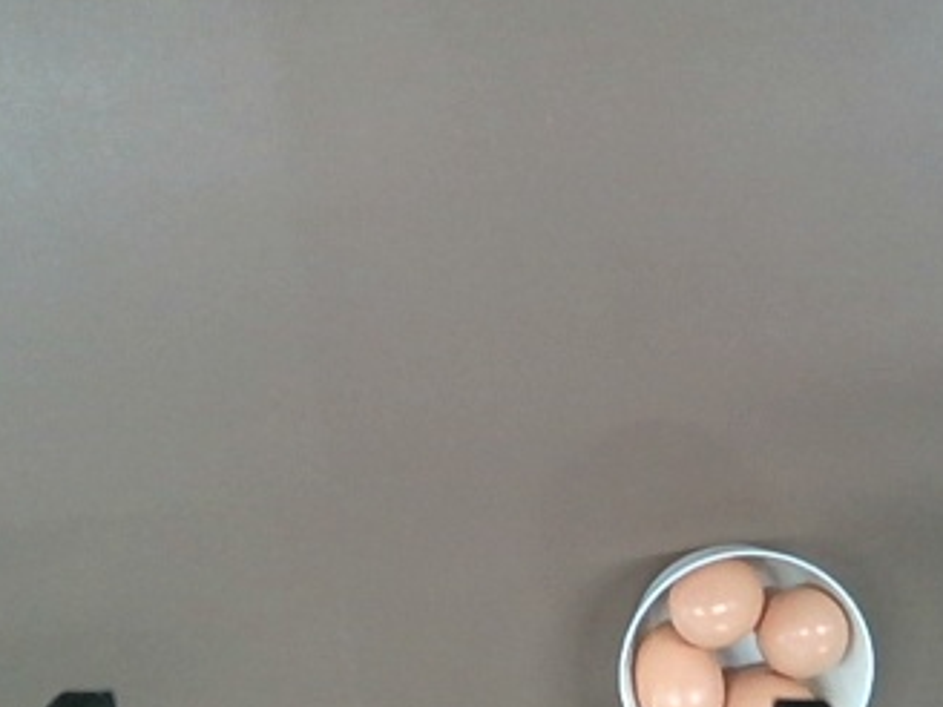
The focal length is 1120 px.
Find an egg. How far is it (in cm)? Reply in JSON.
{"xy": [677, 673], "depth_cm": 51.4}
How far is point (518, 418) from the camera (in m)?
0.546
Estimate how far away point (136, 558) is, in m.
0.552
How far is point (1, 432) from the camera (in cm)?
54.4
